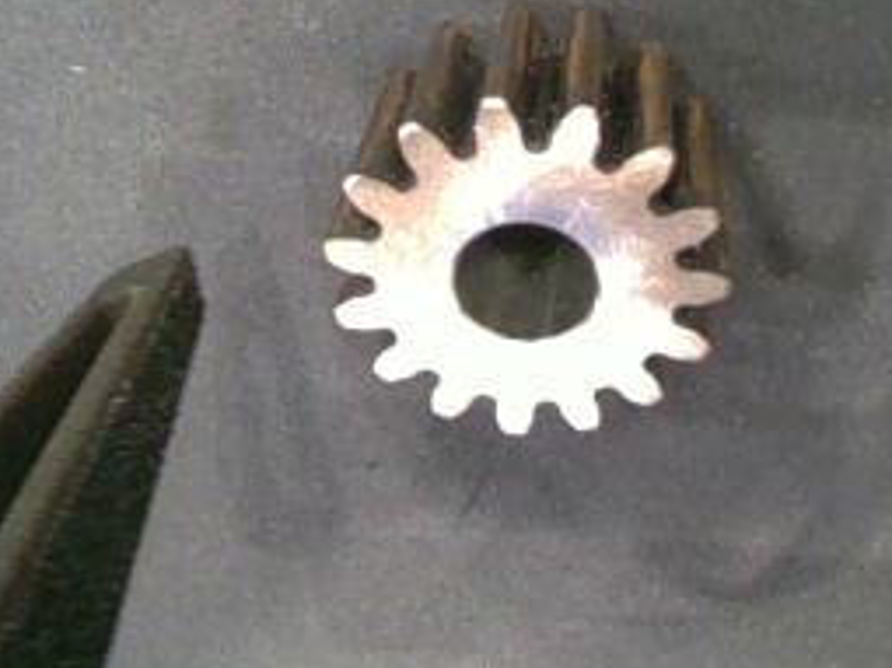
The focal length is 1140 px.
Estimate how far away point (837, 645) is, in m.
0.187
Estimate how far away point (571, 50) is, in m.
0.118
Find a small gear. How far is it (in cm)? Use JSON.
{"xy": [533, 250], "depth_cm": 12.5}
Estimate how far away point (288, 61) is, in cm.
13.0
